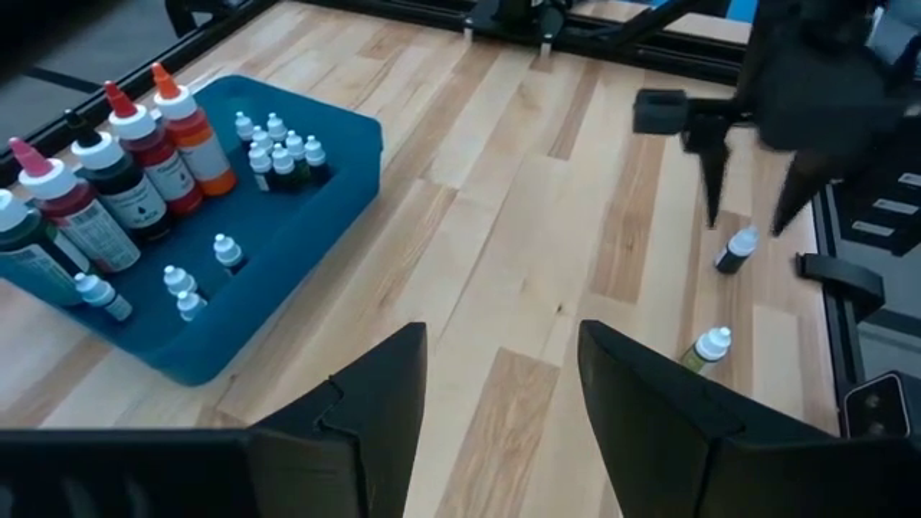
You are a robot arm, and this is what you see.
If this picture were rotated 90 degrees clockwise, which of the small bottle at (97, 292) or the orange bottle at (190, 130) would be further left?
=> the small bottle
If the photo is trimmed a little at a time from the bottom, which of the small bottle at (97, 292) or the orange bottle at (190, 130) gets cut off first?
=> the small bottle
